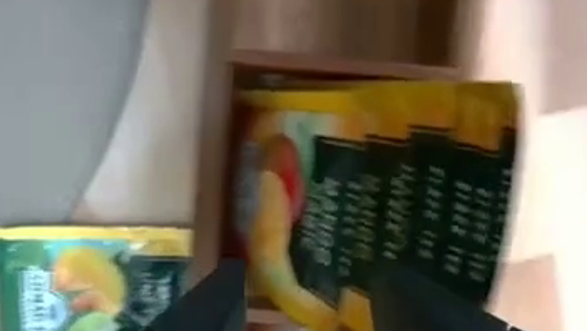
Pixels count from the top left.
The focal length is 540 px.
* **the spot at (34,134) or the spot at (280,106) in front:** The spot at (280,106).
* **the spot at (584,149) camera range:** 21.6 cm.
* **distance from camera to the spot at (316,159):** 15.4 cm.
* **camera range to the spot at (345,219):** 14.8 cm.
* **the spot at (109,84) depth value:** 20.0 cm.
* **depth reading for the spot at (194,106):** 20.3 cm.
